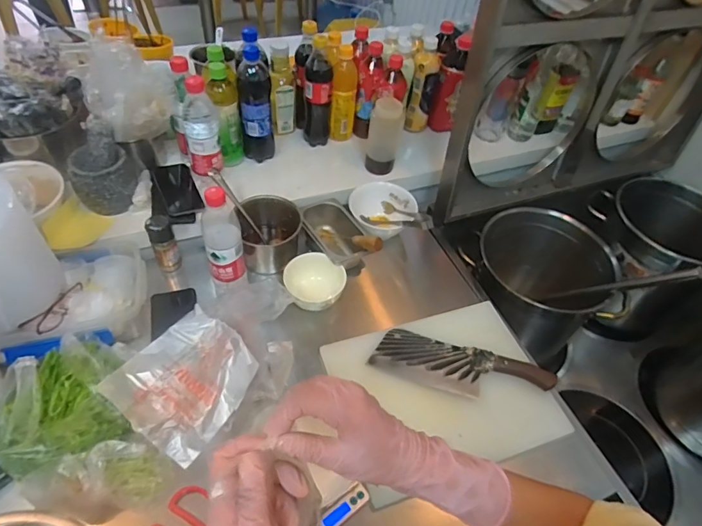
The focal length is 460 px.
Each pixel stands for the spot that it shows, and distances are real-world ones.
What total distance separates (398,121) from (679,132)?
0.890 meters

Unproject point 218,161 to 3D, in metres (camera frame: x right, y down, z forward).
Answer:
(-0.268, -0.206, 0.926)

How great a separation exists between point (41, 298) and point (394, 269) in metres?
0.683

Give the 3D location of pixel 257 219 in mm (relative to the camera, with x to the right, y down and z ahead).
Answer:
(-188, -86, 914)

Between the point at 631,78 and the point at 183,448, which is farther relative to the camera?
the point at 631,78

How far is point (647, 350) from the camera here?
1364mm

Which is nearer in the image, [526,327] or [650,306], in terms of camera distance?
[526,327]

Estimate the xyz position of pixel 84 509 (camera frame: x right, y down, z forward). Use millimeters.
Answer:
(-340, 316, 584)

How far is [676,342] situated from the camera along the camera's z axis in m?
1.262

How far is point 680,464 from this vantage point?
1.097 metres

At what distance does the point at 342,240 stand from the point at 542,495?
630mm

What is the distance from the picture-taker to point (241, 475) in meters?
0.331

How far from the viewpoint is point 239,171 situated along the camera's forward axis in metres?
1.034

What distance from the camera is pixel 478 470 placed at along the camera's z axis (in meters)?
0.382

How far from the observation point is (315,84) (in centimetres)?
96.4

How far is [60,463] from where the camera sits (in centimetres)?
58.7

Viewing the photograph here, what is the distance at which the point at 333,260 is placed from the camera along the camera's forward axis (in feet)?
2.813

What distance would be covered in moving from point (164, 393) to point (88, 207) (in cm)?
42.5

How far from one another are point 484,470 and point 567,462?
1.461ft

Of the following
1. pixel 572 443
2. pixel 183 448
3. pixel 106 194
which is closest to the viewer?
pixel 183 448

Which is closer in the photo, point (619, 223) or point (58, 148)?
point (58, 148)

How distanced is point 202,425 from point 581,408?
3.153 feet

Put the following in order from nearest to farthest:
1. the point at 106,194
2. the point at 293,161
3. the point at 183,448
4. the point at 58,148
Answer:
1. the point at 183,448
2. the point at 106,194
3. the point at 58,148
4. the point at 293,161
